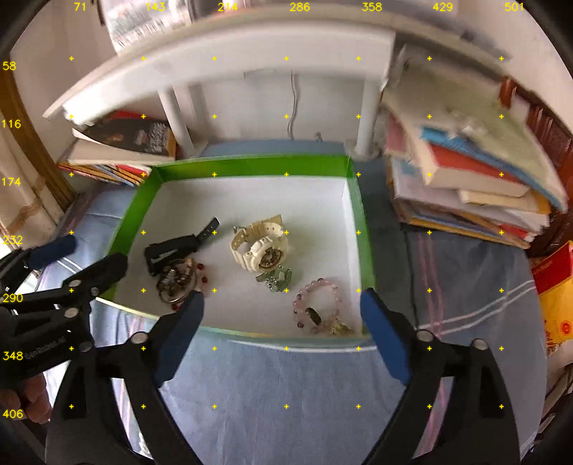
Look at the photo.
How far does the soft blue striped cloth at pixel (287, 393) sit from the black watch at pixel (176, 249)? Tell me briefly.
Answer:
Approximately 8.2 in.
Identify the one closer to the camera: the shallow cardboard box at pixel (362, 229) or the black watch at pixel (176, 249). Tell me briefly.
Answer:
That would be the shallow cardboard box.
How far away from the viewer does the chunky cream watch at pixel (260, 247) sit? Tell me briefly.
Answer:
The chunky cream watch at pixel (260, 247) sits about 8.7 in away.
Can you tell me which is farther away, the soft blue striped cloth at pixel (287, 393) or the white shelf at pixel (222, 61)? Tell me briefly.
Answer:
Looks like the soft blue striped cloth.
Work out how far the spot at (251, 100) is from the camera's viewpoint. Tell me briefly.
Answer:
Close to 14.5 in.
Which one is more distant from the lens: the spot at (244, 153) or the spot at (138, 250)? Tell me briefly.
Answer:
the spot at (244, 153)
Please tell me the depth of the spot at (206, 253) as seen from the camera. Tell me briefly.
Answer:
Depth: 10.5 in.
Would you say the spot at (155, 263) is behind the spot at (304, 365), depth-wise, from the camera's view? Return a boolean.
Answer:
True
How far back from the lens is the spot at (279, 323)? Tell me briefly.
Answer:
Estimated at 8.4 in.
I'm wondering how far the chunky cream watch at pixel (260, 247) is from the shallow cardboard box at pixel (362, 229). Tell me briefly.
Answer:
Somewhere around 4.0 in.
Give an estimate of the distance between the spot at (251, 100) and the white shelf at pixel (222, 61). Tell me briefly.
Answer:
Straight line: 13.0 in.
